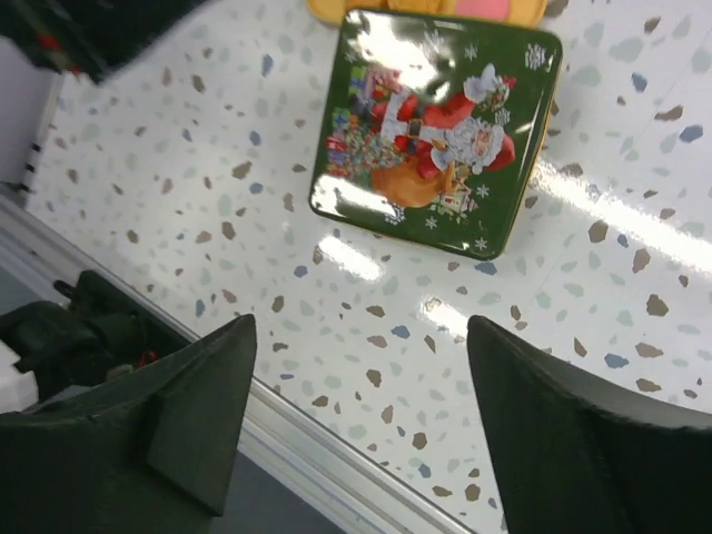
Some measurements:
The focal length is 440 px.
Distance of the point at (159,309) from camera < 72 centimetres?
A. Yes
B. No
A

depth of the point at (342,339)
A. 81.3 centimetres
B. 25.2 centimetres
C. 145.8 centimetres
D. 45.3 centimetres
D

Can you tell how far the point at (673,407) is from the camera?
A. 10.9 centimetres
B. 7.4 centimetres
B

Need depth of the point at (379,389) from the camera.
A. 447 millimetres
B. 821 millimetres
A

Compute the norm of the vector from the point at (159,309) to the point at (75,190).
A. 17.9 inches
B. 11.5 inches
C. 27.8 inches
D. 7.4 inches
D

